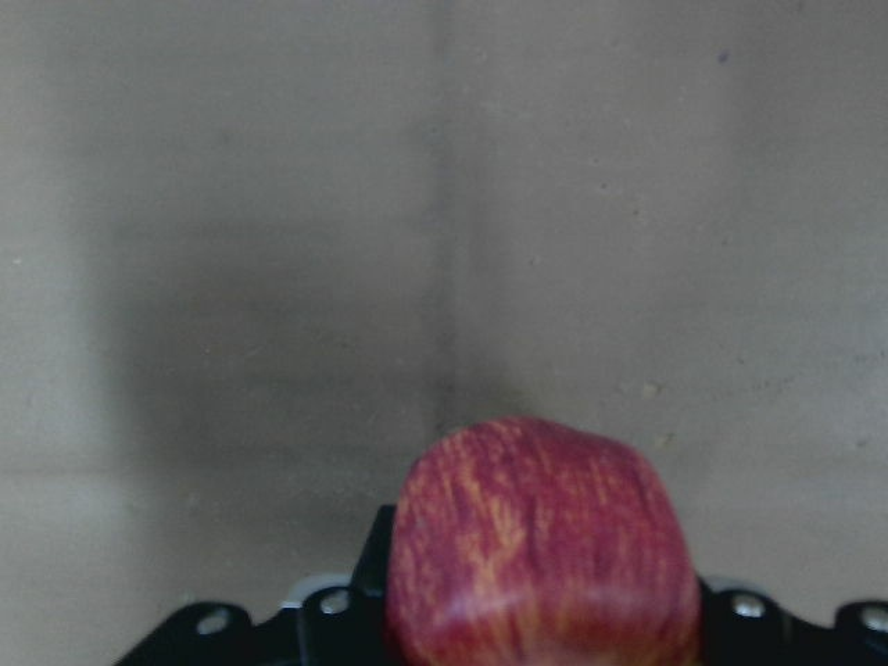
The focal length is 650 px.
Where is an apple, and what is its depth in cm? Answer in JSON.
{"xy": [541, 551], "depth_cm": 10.1}
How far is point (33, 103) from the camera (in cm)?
13.8
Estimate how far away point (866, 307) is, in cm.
14.9
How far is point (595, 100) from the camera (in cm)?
13.6
